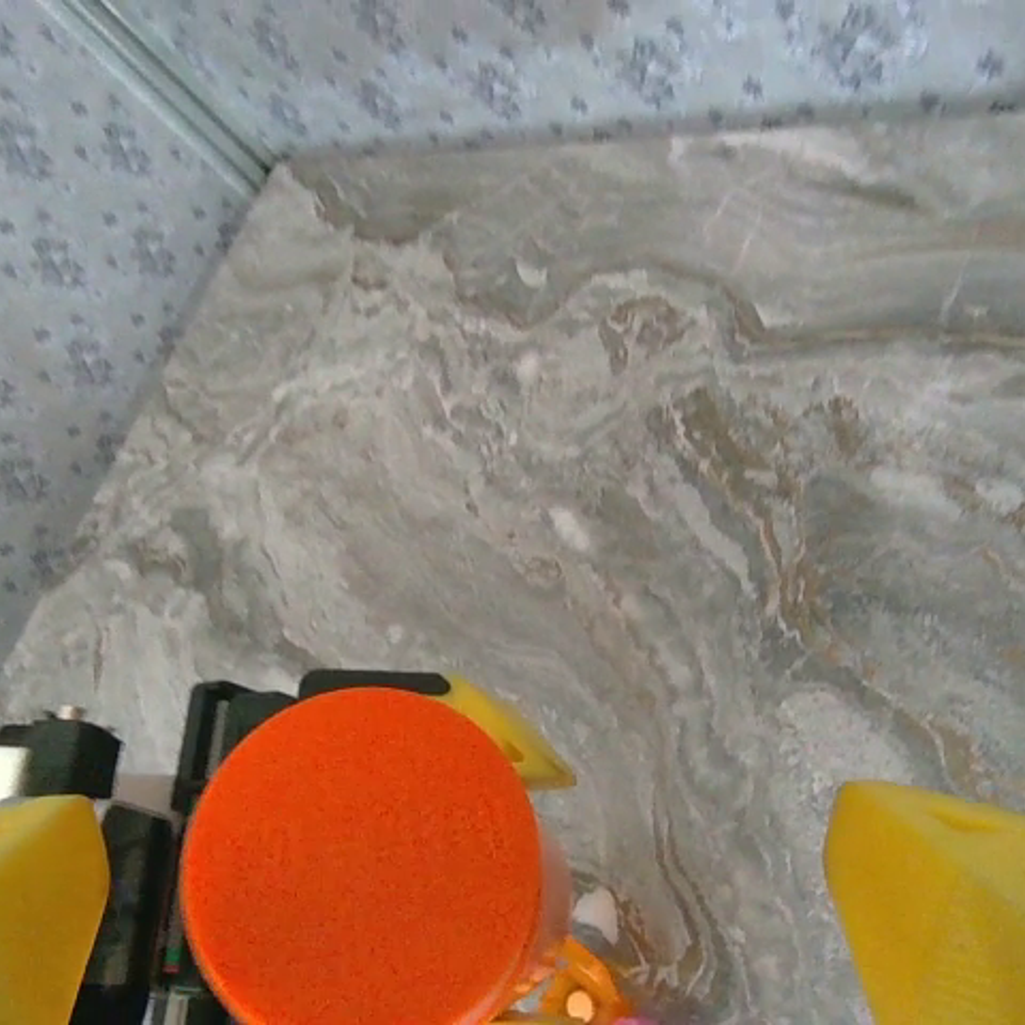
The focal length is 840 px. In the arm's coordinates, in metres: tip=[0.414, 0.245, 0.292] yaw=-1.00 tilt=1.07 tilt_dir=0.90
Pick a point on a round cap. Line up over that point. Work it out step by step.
Round cap: at (364, 859)
Spot straight below the gripper: (558, 856)
Error right in the picture ≈ -0.024 m
Error up in the picture ≈ 0.001 m
Picture right, in the arm's axes = (cos(yaw), sin(yaw)) = (cos(-1.00), sin(-1.00)) = (0.540, -0.841)
Picture up, in the arm's axes = (-sin(yaw), cos(yaw)) = (0.841, 0.540)
Move = error right × picture right + error up × picture up = -0.024 × (0.540, -0.841) + 0.001 × (0.841, 0.540) = (-0.012, 0.021) m
Goal = tip + move = (0.414, 0.245) + (-0.012, 0.021) = (0.402, 0.266) m
Distance to move = √((-0.012)² + 0.021²) = 0.024 m
Lined up to begin with (within 0.02 m)? 0.024 ≥ 0.02, so no
